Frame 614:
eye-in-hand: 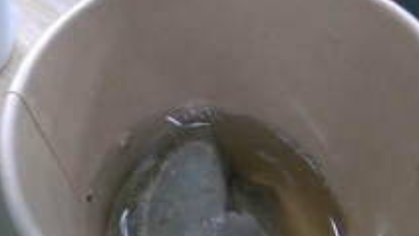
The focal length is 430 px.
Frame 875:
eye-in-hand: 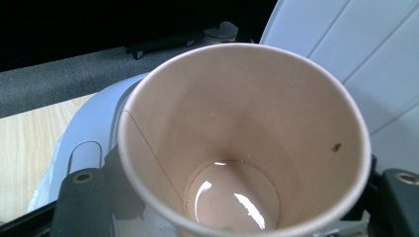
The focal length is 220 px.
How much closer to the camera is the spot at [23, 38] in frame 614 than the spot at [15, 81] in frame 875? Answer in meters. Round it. 0.94
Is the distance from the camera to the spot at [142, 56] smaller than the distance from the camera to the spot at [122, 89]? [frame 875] No
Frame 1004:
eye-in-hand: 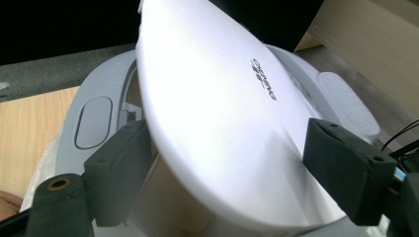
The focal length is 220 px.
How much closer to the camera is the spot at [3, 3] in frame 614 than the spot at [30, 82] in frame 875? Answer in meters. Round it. 1.01
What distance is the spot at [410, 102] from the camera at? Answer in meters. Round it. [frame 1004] 1.18
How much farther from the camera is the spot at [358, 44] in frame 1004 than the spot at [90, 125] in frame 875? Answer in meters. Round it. 1.16
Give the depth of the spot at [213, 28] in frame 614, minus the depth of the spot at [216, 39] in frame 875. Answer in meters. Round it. -1.57
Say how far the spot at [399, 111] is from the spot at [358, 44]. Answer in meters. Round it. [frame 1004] 0.63
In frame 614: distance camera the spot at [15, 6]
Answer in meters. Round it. 0.39
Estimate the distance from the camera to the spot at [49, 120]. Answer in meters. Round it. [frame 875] 0.44
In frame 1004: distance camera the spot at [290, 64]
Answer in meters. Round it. 0.20
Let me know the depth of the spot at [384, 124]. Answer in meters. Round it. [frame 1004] 1.43
